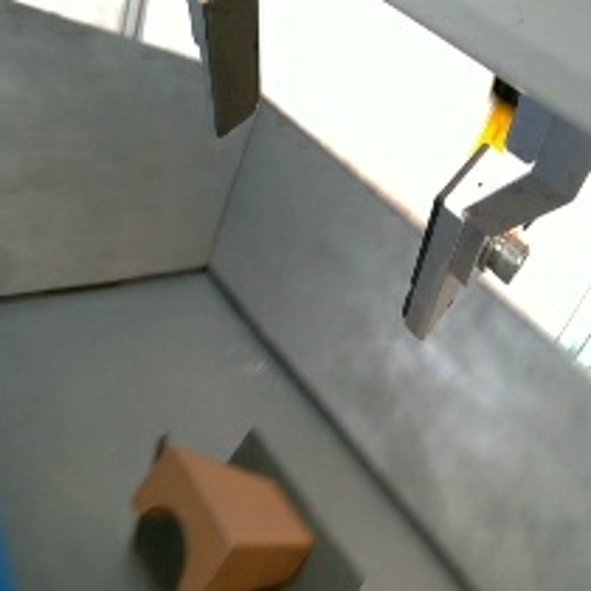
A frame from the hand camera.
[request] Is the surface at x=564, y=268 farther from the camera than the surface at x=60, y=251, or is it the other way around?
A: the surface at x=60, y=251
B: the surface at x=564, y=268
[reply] B
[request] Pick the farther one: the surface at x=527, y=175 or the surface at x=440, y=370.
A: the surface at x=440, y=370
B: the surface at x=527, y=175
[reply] A
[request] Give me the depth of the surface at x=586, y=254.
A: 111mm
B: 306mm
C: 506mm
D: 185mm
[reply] C
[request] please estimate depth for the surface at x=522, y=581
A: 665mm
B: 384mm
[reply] B
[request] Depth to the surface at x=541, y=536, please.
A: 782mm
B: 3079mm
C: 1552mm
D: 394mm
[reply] D
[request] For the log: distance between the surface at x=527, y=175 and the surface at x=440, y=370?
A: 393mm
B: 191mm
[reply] A
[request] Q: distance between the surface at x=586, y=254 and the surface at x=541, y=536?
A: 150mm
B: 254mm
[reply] B
